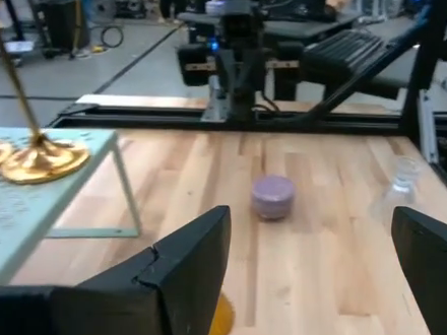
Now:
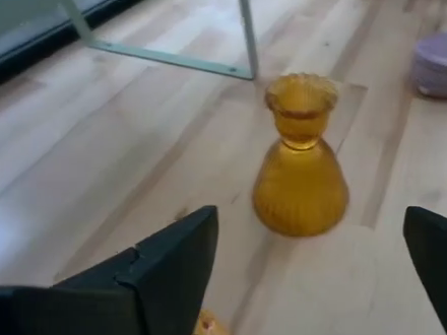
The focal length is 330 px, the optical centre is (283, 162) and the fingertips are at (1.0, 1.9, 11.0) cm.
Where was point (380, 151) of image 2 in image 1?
[246, 269]
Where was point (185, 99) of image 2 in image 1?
[83, 267]
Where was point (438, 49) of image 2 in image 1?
[266, 190]
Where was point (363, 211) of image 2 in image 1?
[245, 316]
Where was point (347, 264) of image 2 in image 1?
out of view
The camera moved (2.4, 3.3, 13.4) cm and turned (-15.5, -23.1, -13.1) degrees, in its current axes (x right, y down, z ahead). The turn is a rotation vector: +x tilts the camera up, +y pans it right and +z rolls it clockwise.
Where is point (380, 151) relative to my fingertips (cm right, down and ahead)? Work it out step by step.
In image 1: (246, 269)
Lens distortion: small
With the camera's turn undone = (246, 269) rotated by (15.5, 23.1, 13.1) degrees = (367, 182)
Shift in y = 182 - 151 = 31 px
Pixels from centre = 182 - 162 = 20 px
Depth = (focal length * move down - pixels from centre * move ahead) / shift = (330 * 3.3 - 20 * 13.4) / 31 = (1089 - 268) / 31 = 821 / 31 = 26.5 cm
Right of the camera = (x - centre x) * depth / focal length = (380 - 283) * 26.5 / 330 = 7.8 cm
Down from the camera = (y - centre y) * depth / focal length = (151 - 162) * 26.5 / 330 = -0.9 cm
Offset = (right, down, depth) - fingertips = (7.8, -0.9, 26.5) - (1.0, 1.9, 11.0) = (6.8, -2.8, 15.5) cm
Between the fingers? no
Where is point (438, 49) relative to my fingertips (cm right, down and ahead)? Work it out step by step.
In image 1: (266, 190)
Lens distortion: small
With the camera's turn undone = (266, 190) rotated by (15.5, 23.1, 13.1) degrees = (409, 110)
Shift in y = 110 - 49 = 61 px
Pixels from centre = 110 - 162 = -52 px
Depth = (focal length * move down - pixels from centre * move ahead) / shift = (330 * 3.3 - (-52) * 13.4) / 61 = (1089 - (-696.8)) / 61 = 1785.8 / 61 = 29.3 cm
Right of the camera ~ 13.9 cm
Down from the camera ~ -10.2 cm
Offset = (right, down, depth) - fingertips = (13.9, -10.2, 29.3) - (1.0, 1.9, 11.0) = (12.9, -12.1, 18.3) cm
Between the fingers? no
